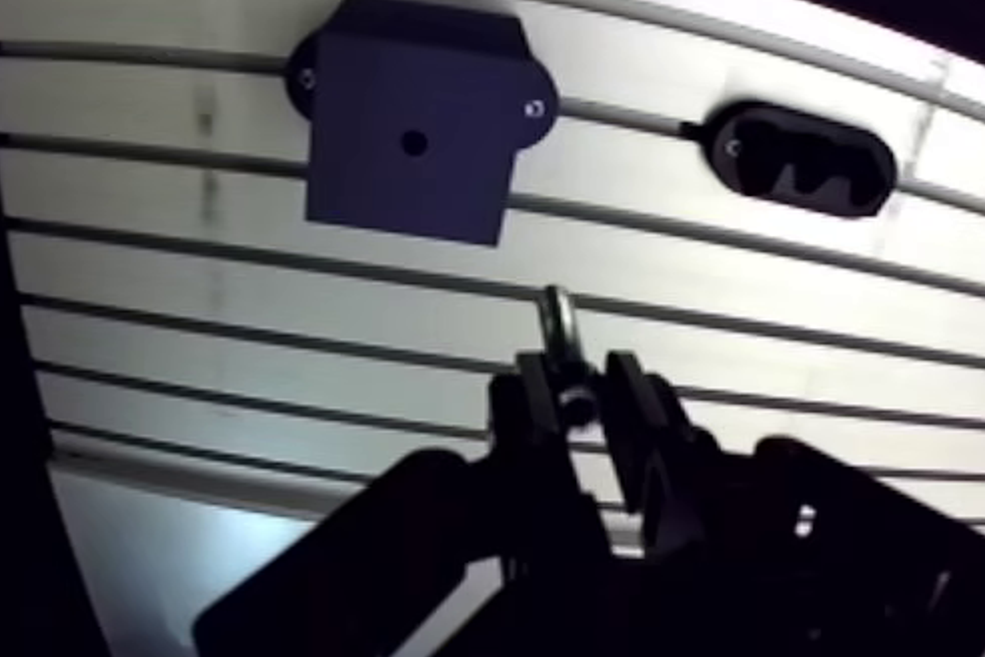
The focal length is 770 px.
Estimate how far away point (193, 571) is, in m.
0.513
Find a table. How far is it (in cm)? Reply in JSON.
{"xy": [917, 333], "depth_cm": 39.0}
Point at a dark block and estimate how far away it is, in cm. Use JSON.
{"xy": [405, 173], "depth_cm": 27.7}
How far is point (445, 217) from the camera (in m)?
0.285
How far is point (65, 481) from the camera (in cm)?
46.8
